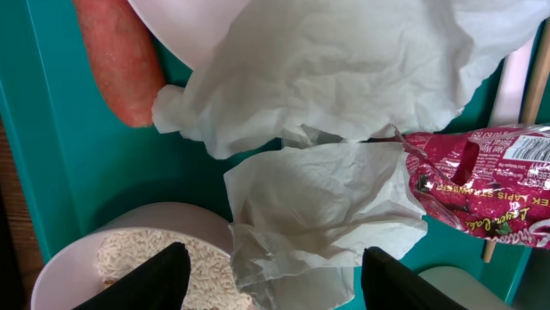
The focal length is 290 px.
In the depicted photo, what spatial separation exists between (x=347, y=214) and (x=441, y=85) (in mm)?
64

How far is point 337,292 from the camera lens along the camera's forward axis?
0.451 feet

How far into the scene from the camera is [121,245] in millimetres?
169

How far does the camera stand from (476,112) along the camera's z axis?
0.164 meters

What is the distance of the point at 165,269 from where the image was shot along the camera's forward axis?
77mm

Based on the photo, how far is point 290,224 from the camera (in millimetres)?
122

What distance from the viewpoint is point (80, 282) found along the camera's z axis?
6.46 inches

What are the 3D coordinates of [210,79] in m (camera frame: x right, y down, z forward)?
(-0.025, -0.029, 0.110)

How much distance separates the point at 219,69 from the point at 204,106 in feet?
0.054

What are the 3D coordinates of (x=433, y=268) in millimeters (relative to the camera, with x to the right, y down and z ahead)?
(111, 79, 199)

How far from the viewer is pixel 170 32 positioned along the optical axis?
5.07 inches

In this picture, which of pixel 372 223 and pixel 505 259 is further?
pixel 505 259

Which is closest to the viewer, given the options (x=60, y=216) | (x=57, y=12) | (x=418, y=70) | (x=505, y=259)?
(x=418, y=70)

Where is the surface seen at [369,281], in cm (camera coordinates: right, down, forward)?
(2.9, 3.9, 8.9)

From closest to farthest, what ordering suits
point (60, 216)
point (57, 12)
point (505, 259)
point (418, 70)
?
point (418, 70)
point (57, 12)
point (60, 216)
point (505, 259)

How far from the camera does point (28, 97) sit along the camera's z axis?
0.146 m

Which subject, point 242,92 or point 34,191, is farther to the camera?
point 34,191

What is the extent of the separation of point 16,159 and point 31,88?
3.8cm

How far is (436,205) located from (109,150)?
0.184 metres

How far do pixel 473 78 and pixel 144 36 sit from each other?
0.443ft

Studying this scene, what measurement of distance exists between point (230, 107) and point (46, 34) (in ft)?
0.352

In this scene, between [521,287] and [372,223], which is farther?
[521,287]

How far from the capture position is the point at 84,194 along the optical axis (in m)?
0.172
